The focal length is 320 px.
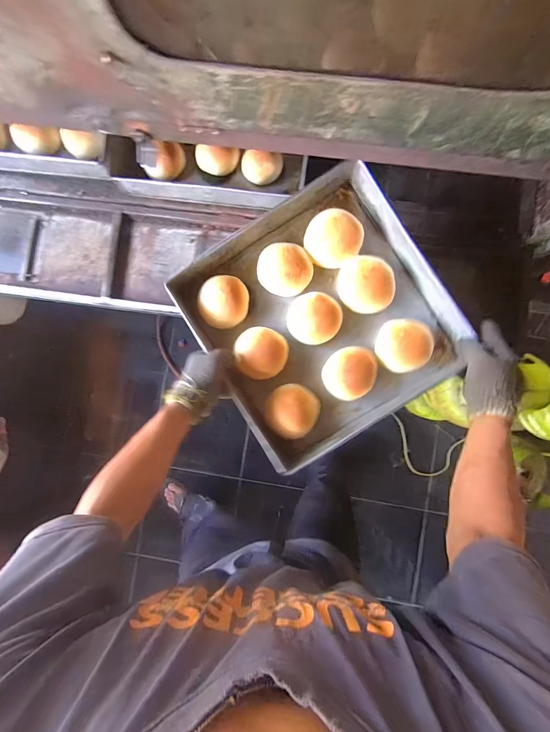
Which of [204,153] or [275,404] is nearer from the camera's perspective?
[275,404]

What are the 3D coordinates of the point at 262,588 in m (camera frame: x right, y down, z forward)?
(-0.014, 0.231, 0.326)

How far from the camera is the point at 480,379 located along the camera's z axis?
51.5 cm

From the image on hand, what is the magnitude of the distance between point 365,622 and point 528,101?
0.560 meters

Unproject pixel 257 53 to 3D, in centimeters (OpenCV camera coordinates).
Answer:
(-2.0, -33.9, 35.8)

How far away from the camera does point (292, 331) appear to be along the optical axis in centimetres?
62.8

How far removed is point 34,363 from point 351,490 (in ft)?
5.397

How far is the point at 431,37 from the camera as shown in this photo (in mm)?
335

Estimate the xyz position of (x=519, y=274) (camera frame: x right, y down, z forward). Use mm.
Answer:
(549, -204, 746)

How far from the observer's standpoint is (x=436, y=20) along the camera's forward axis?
322mm

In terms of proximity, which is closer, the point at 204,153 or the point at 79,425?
the point at 204,153

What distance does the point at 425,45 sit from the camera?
13.43 inches

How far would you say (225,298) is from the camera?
597 millimetres

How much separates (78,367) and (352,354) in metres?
1.627

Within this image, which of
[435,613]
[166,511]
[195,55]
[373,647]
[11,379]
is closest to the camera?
[373,647]

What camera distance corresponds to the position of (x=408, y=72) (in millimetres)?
369

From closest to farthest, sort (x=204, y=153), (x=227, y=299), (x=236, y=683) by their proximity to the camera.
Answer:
(x=236, y=683), (x=227, y=299), (x=204, y=153)

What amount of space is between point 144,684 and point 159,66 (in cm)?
58.5

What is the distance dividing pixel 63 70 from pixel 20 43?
0.043 meters

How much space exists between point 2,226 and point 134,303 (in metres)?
0.373

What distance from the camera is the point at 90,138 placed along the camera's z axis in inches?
27.77

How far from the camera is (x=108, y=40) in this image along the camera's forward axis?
360mm

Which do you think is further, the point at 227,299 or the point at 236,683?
the point at 227,299
